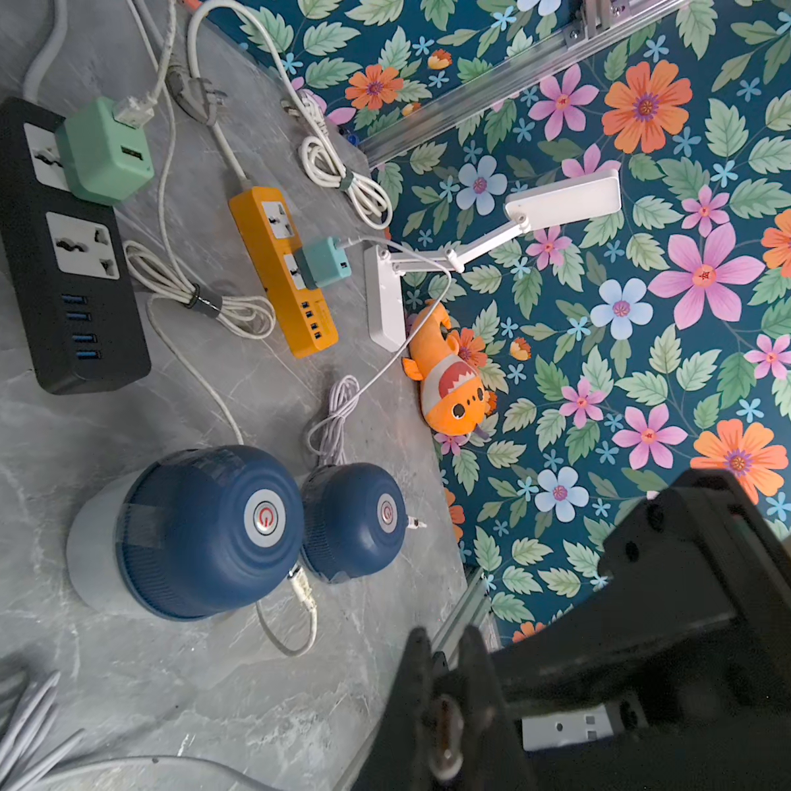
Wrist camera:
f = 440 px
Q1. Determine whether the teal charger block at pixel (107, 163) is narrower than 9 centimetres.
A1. yes

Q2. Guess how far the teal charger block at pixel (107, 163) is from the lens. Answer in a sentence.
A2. The teal charger block at pixel (107, 163) lies at roughly 25.4 centimetres from the camera.

